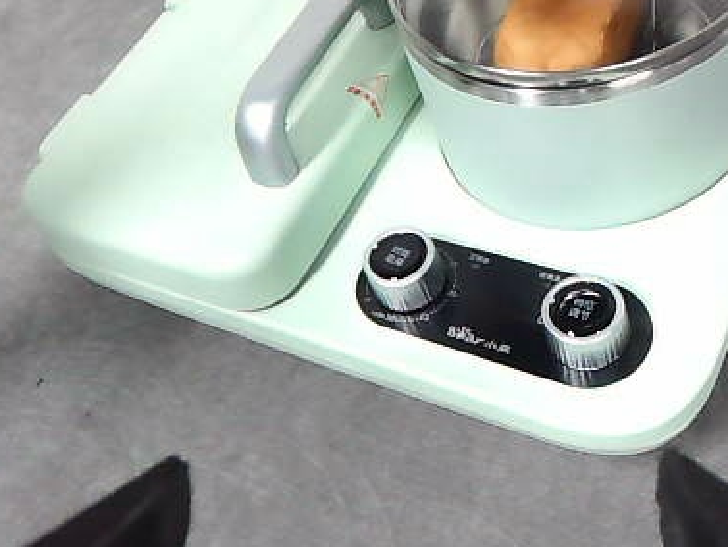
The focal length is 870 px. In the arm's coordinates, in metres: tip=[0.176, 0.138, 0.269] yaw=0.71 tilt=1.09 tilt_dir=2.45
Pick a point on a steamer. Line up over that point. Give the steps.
Steamer: pixel (599, 143)
Where the gripper would land: below the image
Offset right in the image ≈ 0.030 m
Offset up in the image ≈ 0.202 m
Image right, in the arm's axes = (cos(yaw), sin(yaw)) = (cos(0.71), sin(0.71)) = (0.758, 0.652)
Image up, in the arm's axes = (-sin(yaw), cos(yaw)) = (-0.652, 0.758)
Move = offset right × image right + offset up × image up = 0.030 × (0.758, 0.652) + 0.202 × (-0.652, 0.758) = (-0.109, 0.173) m
Goal = tip + move = (0.176, 0.138) + (-0.109, 0.173) = (0.067, 0.311) m
Length of the move = √((-0.109)² + 0.173²) = 0.204 m
Already lined up (within 0.02 m)? 0.204 ≥ 0.02, so no
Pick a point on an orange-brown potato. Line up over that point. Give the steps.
Orange-brown potato: pixel (571, 8)
Where the gripper would land: below the image
Offset right in the image ≈ 0.029 m
Offset up in the image ≈ 0.253 m
Image right, in the arm's axes = (cos(yaw), sin(yaw)) = (cos(0.71), sin(0.71)) = (0.758, 0.652)
Image up, in the arm's axes = (-sin(yaw), cos(yaw)) = (-0.652, 0.758)
Move = offset right × image right + offset up × image up = 0.029 × (0.758, 0.652) + 0.253 × (-0.652, 0.758) = (-0.143, 0.211) m
Goal = tip + move = (0.176, 0.138) + (-0.143, 0.211) = (0.033, 0.349) m
Length of the move = √((-0.143)² + 0.211²) = 0.255 m
Already lined up (within 0.02 m)? 0.255 ≥ 0.02, so no
